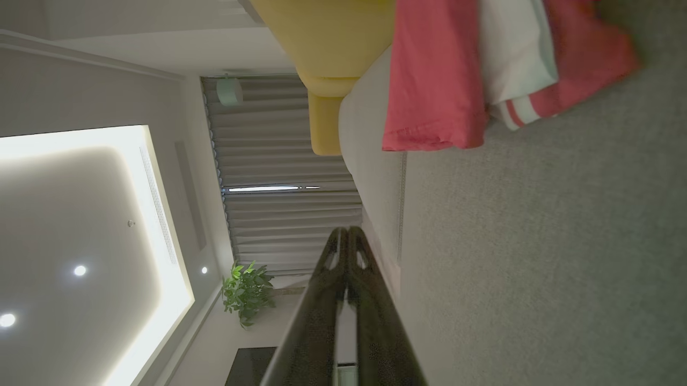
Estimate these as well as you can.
**Along the viewing direction, how far away is the spot at pixel x=99, y=190? In feet, please. Use a full sentence.**
The spot at pixel x=99, y=190 has a depth from the camera of 7.5 ft.

**Is the spot at pixel x=593, y=197 farther from the camera than the spot at pixel x=460, y=197?**
no

**What's the z-distance of the spot at pixel x=207, y=67 from the camera? In feet, please. Use a full sentence.**
The range from the camera to the spot at pixel x=207, y=67 is 8.9 ft.

